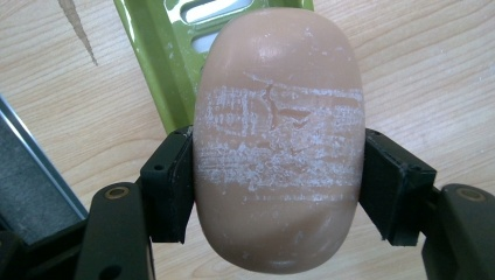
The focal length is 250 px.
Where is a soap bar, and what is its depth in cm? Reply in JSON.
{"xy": [279, 133], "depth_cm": 6.7}
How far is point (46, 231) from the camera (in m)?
1.050
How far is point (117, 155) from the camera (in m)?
0.187
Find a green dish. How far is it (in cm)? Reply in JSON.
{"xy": [164, 30], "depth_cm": 14.6}
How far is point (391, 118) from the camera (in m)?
0.176
